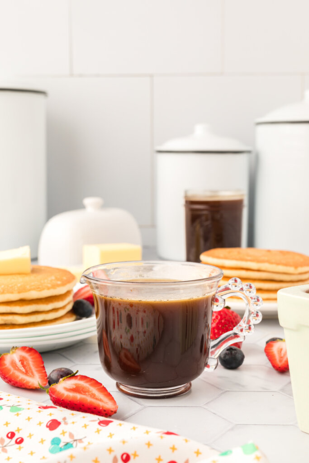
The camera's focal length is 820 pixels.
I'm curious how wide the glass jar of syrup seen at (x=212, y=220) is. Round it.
7 centimeters

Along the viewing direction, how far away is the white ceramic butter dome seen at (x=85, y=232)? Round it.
89 centimeters

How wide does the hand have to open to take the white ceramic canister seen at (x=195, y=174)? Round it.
12 centimeters

